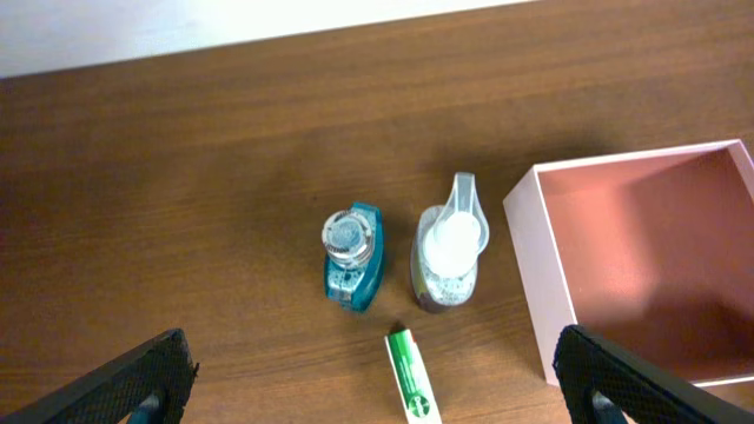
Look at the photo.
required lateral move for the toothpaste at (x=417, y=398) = right
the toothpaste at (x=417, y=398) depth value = 12 inches
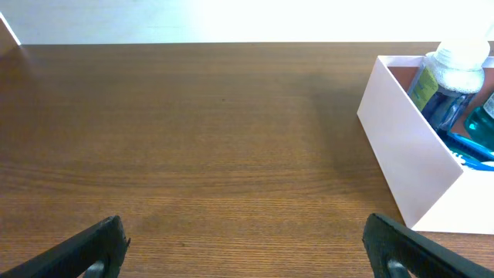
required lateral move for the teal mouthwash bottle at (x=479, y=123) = right
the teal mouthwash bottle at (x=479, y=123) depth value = 13 inches
